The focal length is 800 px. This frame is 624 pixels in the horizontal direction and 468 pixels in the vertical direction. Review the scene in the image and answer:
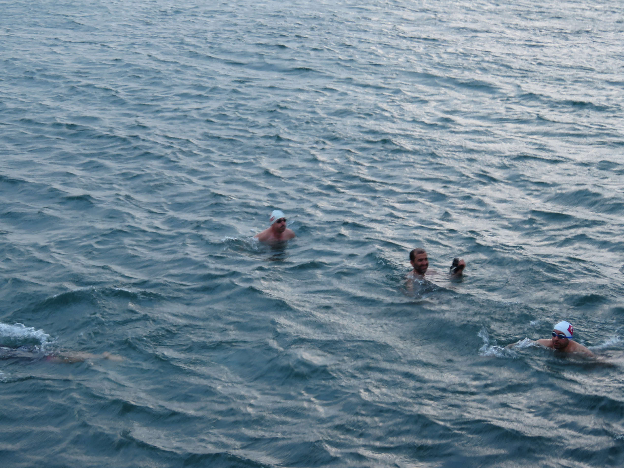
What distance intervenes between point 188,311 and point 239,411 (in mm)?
2842

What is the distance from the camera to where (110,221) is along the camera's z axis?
17.2 m

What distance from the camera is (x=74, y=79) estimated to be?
26.2 metres

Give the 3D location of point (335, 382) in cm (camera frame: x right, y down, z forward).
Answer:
(36, 230, 1243)

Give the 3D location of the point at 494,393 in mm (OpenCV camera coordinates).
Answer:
(2736, 2398, 12177)

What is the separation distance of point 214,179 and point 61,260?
481 cm

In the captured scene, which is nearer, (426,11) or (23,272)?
(23,272)

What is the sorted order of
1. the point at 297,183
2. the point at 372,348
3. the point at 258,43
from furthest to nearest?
the point at 258,43 → the point at 297,183 → the point at 372,348

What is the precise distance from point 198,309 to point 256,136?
339 inches

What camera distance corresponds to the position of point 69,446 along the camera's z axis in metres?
11.0

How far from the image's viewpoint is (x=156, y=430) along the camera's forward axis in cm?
1136

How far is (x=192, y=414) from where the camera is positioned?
38.4 feet

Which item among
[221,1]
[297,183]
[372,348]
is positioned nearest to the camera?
[372,348]

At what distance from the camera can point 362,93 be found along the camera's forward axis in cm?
2513

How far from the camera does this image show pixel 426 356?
1307 cm

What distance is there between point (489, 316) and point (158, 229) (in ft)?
23.5

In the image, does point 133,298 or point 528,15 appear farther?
point 528,15

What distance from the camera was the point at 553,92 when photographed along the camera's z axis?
80.9 ft

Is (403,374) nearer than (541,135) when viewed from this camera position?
Yes

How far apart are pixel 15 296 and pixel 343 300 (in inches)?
235

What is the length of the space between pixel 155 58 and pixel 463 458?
21407 millimetres

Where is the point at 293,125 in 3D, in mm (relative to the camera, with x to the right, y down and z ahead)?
(-518, -3096, 22586)

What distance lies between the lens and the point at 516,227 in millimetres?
17032
